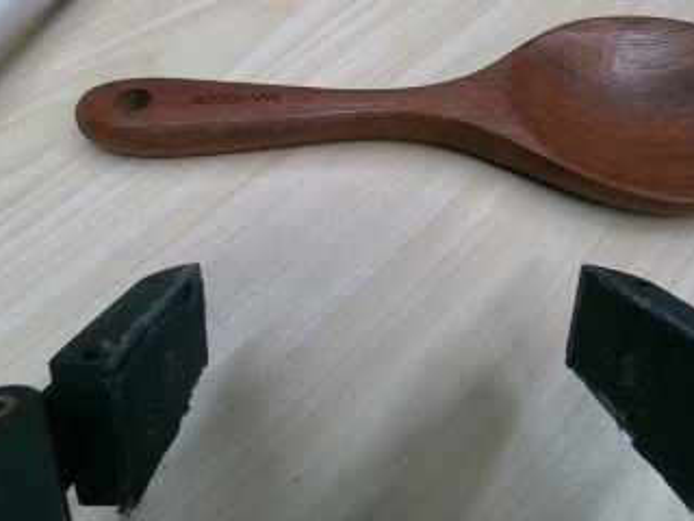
[request] Which is nearer in depth, pixel 458,51 or pixel 460,268?
[A] pixel 458,51
[B] pixel 460,268
[reply] [B]
[request] Which is nearer in depth, pixel 656,122 or pixel 400,450?
[A] pixel 656,122
[B] pixel 400,450
[reply] [B]
[request] How far does pixel 395,116 lie from the point of view of this shot?
[A] 0.051 m
[B] 0.140 m
[C] 0.084 m
[D] 0.031 m
[reply] [B]
[request] Determine the distance from pixel 395,116 to pixel 400,450.
[A] 0.138 m
[B] 0.092 m
[C] 0.041 m
[D] 0.061 m
[reply] [B]
